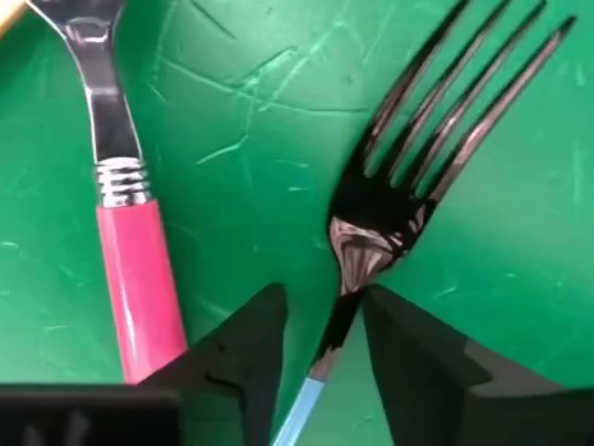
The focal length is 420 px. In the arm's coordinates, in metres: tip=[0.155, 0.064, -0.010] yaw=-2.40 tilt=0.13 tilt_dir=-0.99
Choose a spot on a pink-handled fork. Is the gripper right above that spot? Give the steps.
Pink-handled fork: at (82, 19)
Where the gripper would land: (324, 302)
Offset right in the image ≈ -0.050 m
Offset up in the image ≈ 0.065 m
Image right, in the arm's axes = (cos(yaw), sin(yaw)) = (cos(-2.40), sin(-2.40)) = (-0.737, -0.675)
Image up, in the arm's axes = (-sin(yaw), cos(yaw)) = (0.675, -0.737)
Move = offset right × image right + offset up × image up = -0.050 × (-0.737, -0.675) + 0.065 × (0.675, -0.737) = (0.081, -0.014) m
New position = tip + move = (0.155, 0.064) + (0.081, -0.014) = (0.236, 0.050) m
Length of the move = √(0.081² + (-0.014)²) = 0.082 m
Lined up (within 0.02 m)? 0.082 ≥ 0.02, so no
